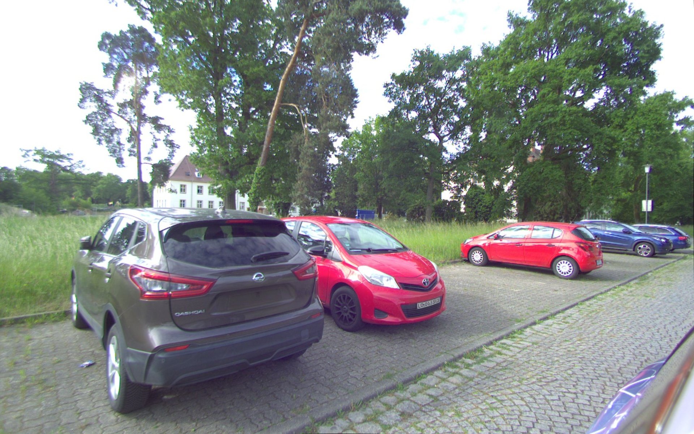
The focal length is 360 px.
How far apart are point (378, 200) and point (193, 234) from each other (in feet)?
186

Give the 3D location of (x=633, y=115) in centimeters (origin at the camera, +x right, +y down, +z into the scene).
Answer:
(3001, -966, 3699)

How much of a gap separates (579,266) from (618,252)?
1049 cm

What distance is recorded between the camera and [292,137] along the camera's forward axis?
27.3 meters

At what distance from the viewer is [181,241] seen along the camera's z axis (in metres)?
3.23

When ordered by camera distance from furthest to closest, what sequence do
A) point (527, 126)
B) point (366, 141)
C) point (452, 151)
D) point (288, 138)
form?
point (366, 141), point (527, 126), point (452, 151), point (288, 138)

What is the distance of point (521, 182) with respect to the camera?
37.1 meters

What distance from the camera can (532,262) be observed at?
1036cm

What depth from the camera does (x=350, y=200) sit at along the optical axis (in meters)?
56.5

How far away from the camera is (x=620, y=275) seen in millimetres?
10280

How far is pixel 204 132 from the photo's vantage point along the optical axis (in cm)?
2974

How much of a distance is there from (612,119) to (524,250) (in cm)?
3753

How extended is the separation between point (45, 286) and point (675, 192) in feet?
257

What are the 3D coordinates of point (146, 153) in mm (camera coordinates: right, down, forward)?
(-22604, -6620, 41381)

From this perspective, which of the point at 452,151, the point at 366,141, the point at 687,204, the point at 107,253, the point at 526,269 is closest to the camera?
the point at 107,253

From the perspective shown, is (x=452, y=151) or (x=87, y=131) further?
(x=87, y=131)

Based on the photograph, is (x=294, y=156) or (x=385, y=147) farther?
(x=385, y=147)

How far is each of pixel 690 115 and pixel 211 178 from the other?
71.6 metres

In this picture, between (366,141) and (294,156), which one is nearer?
(294,156)

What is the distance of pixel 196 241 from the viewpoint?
3219mm

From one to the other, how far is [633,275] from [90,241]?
12.9 meters

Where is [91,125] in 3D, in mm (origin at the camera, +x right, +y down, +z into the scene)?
(-27356, -9131, 39112)

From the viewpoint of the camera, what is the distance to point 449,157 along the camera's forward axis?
33.8 m
